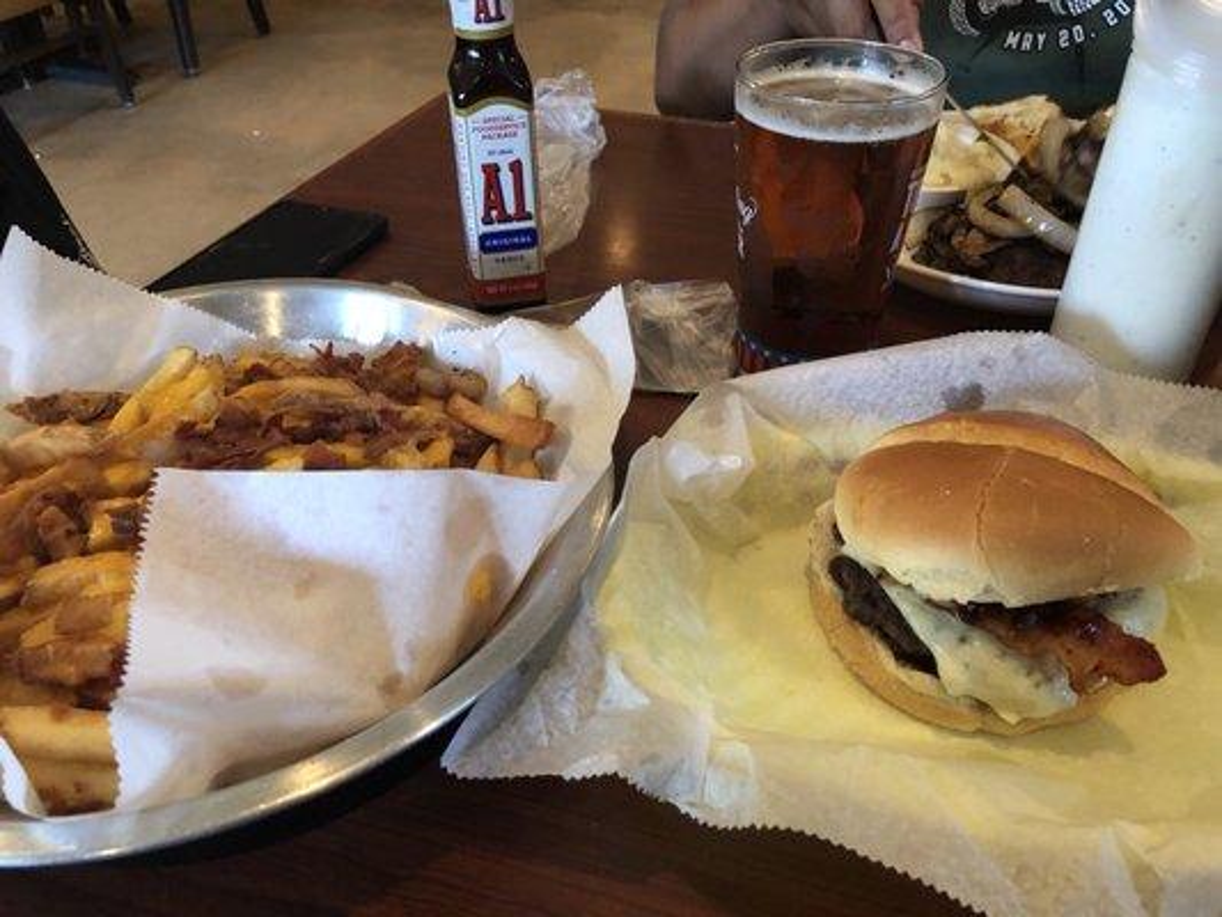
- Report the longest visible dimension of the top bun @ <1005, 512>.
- 12.7 cm
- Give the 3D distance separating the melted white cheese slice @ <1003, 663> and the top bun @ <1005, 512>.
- 5.3 cm
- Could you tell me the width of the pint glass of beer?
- 7.2 cm
